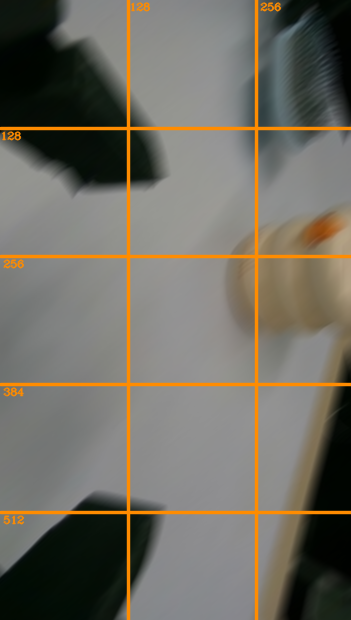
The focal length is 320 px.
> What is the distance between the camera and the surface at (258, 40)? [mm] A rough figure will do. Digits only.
349
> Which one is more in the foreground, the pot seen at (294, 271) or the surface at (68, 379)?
surface at (68, 379)
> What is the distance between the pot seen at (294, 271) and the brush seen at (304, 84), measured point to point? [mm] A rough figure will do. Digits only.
195
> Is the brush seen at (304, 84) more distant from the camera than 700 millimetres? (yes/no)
no
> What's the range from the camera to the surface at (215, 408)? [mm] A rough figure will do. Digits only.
271
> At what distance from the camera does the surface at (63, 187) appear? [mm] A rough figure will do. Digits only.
188
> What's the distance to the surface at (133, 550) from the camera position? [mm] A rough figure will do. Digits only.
72
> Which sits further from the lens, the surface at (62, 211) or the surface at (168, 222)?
surface at (168, 222)
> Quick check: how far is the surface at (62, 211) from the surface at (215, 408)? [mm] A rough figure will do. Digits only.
194
